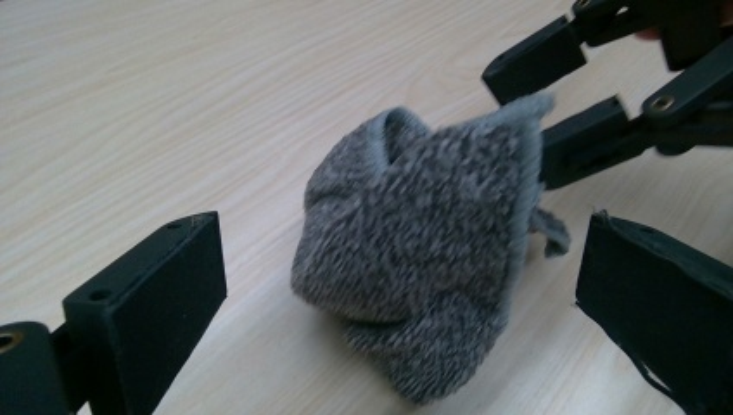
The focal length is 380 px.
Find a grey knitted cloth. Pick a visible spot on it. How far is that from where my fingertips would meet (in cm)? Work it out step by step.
Where the fingertips would meet: pixel (398, 232), depth: about 11.4 cm
Grey knitted cloth: pixel (424, 213), depth: about 12.0 cm
Ahead = object depth - fingertip depth = 12.0 - 11.4 = 0.6 cm
Right of the fingertips: about 0.9 cm
Down from the fingertips: about -0.6 cm
Distance = sqrt(ahead^2 + right^2 + down^2) = sqrt(0.6^2 + 0.9^2 + (-0.6)^2) = 1.2 cm
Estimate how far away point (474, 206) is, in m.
0.114
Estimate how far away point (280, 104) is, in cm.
26.8
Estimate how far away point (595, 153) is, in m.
0.123
